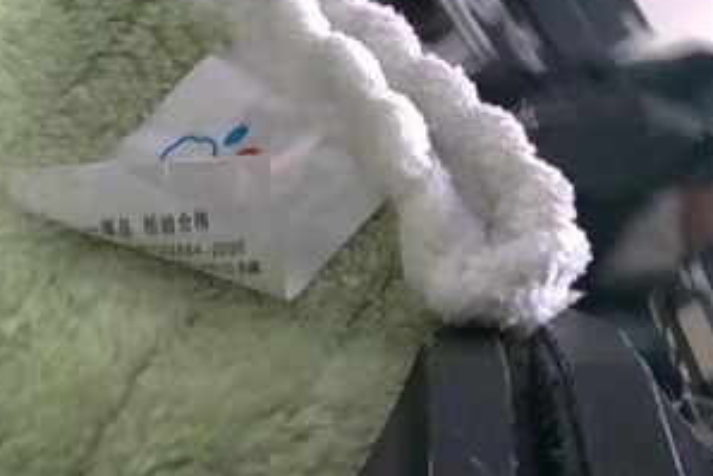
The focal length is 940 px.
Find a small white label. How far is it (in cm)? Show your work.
Location: (197, 206)
Edges: (144, 252), (284, 98)
Apparent span = √((284 − 144)² + (252 − 98)²) = 208 px
Actual span ≈ 2.4 cm
Distance = focal length × actual span ÷ apparent span = 940 × 2.4 ÷ 208 = 10.8 cm
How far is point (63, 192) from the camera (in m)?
0.108
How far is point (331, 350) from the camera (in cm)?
9.9
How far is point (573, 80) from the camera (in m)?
0.200
